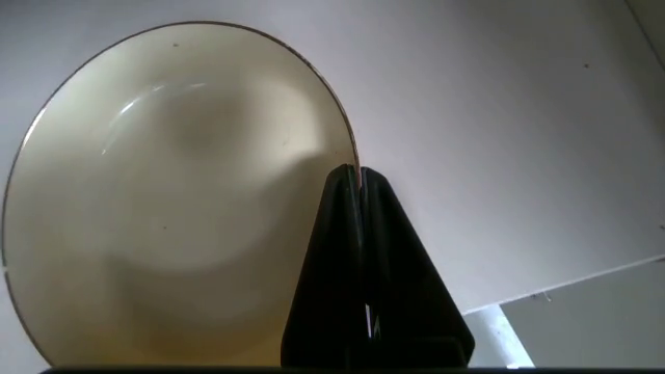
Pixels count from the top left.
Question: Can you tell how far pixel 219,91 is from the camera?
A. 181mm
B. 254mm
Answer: A

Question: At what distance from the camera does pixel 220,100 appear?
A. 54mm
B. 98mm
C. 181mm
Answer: C

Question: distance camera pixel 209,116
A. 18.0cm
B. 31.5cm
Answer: A

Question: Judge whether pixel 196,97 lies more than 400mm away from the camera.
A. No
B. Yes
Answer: A

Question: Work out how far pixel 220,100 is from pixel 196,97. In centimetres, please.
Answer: 1.3cm

